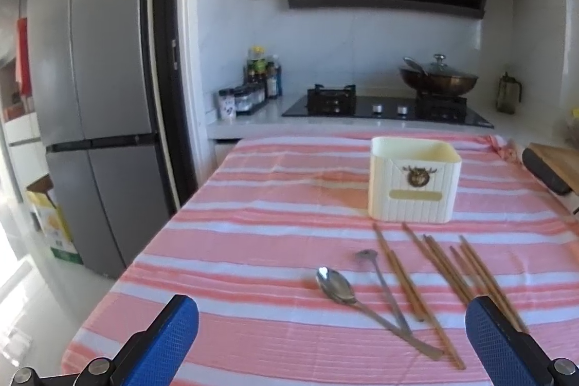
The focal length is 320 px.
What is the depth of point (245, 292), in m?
0.422
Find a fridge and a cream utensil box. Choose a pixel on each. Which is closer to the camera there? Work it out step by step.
Fridge: at (89, 28), depth ≈ 78.7 cm
Cream utensil box: at (415, 175), depth ≈ 52.7 cm
Compare the depths: 52.7 < 78.7
Closer: cream utensil box
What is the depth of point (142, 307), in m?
0.379
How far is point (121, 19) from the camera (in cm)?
77.2
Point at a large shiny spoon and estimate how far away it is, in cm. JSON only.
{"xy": [332, 281], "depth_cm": 42.8}
